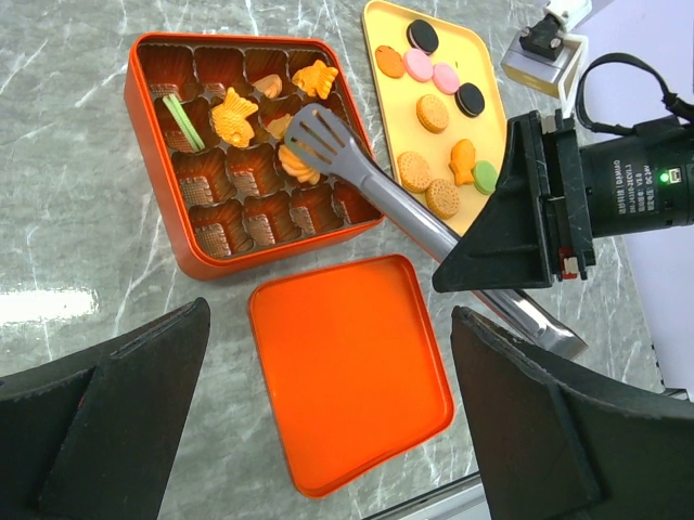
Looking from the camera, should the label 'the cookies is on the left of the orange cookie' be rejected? yes
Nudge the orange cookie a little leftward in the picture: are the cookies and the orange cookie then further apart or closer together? further apart
